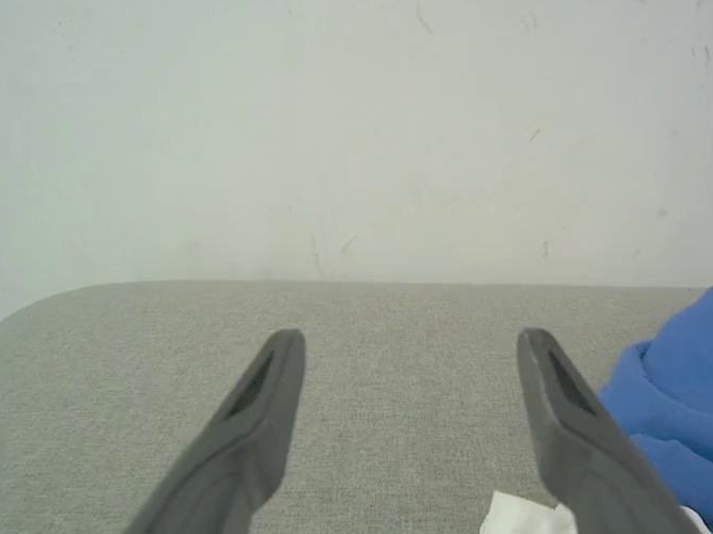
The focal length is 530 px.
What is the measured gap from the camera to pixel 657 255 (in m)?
0.592

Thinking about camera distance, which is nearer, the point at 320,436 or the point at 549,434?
the point at 549,434

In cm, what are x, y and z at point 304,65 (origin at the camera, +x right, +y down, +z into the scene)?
(-5.3, -20.5, 55.5)

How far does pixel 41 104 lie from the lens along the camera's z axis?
611 mm

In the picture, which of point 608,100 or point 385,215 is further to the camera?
point 385,215

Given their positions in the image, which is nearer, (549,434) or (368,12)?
(549,434)

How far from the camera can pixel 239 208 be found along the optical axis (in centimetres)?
63.5

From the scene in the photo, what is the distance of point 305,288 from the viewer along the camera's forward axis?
506 millimetres

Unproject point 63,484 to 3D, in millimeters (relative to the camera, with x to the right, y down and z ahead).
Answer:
(-151, 113, 295)

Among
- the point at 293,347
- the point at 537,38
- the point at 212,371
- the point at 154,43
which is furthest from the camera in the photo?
the point at 154,43

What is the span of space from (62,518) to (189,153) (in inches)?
16.60

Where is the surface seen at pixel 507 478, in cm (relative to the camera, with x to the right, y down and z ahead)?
(7.5, 10.7, 26.0)

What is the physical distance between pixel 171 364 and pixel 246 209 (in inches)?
10.98

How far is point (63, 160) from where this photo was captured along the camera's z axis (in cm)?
63.7

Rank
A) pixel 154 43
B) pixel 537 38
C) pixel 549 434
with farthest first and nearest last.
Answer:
pixel 154 43, pixel 537 38, pixel 549 434

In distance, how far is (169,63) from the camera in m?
0.574

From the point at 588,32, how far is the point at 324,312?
37.5 cm

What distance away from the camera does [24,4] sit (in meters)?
0.567

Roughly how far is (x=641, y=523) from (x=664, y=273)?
632mm

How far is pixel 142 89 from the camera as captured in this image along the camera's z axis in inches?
23.18

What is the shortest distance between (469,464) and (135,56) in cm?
52.4

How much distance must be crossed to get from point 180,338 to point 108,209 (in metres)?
0.302

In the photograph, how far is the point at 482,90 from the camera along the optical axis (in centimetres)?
53.9
